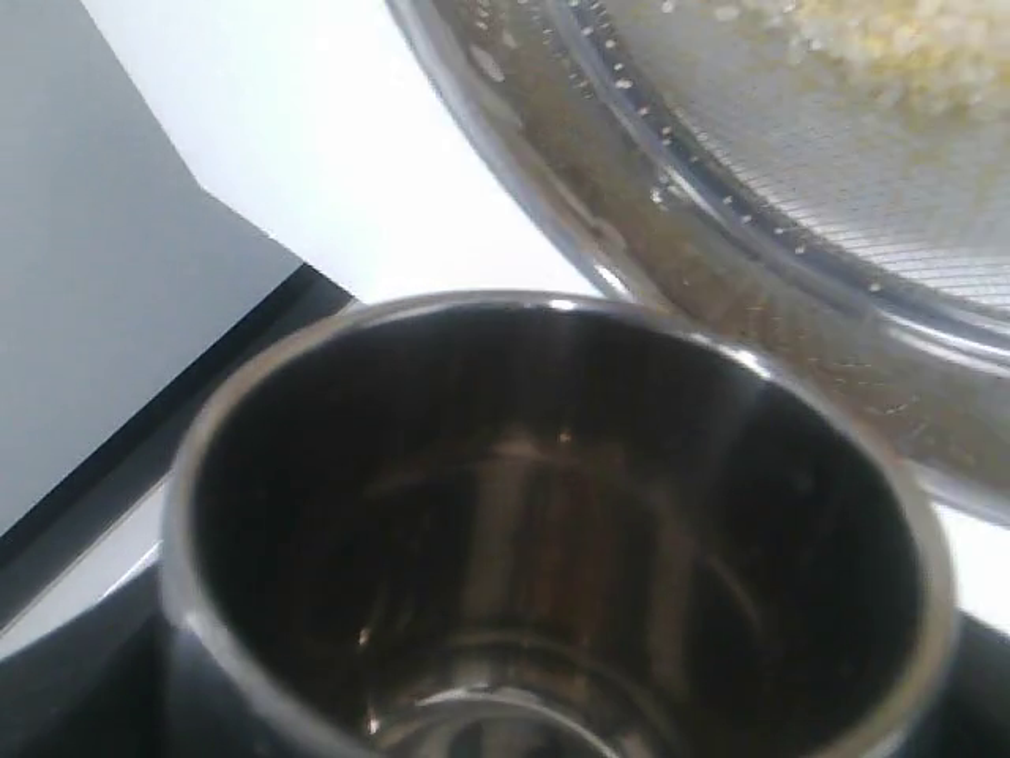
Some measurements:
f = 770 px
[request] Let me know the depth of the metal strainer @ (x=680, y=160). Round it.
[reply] The range from the camera to the metal strainer @ (x=680, y=160) is 0.20 m.
